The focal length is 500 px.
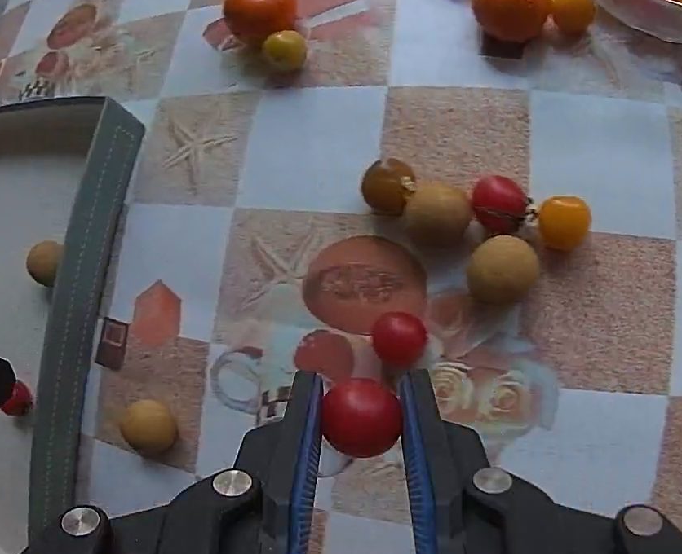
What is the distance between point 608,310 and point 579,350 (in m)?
0.020

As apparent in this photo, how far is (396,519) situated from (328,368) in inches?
2.75

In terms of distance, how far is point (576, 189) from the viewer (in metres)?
0.190

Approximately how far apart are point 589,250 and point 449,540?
6.06 inches

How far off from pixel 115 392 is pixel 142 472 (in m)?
0.044

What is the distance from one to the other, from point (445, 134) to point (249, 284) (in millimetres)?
110

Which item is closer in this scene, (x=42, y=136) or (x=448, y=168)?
(x=448, y=168)

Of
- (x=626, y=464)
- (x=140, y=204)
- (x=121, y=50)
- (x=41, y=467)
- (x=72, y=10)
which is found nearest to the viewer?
(x=626, y=464)

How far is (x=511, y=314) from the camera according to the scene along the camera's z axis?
0.624 ft

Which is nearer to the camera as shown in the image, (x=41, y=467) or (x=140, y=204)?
(x=41, y=467)

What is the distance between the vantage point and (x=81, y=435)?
23.9 centimetres

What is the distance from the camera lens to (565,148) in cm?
19.4

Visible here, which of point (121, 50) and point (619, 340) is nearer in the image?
point (619, 340)

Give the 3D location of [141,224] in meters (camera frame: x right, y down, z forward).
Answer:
(-0.105, -0.027, 0.249)

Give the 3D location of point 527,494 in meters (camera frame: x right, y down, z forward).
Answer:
(0.029, 0.035, 0.070)

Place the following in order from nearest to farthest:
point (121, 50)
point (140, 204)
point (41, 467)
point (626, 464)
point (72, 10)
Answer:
point (626, 464)
point (41, 467)
point (140, 204)
point (121, 50)
point (72, 10)

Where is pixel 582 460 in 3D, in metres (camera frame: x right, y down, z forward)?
(0.094, 0.073, 0.171)

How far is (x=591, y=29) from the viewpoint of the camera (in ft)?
0.652

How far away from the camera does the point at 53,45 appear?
0.309m

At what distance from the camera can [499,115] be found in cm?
20.5

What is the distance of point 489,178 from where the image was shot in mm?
186

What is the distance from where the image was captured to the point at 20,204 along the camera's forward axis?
10.93 inches
